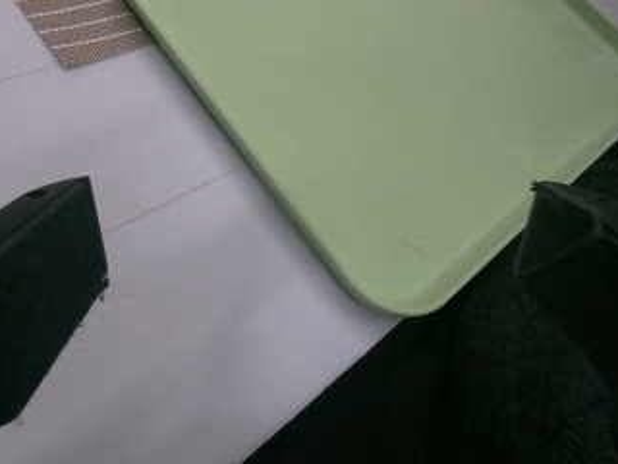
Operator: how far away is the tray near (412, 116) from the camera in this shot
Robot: 26.4 cm
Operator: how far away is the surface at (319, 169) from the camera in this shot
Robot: 22.2 cm
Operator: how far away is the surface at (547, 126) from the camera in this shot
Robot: 30.6 cm
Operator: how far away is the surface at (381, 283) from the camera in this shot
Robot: 20.5 cm
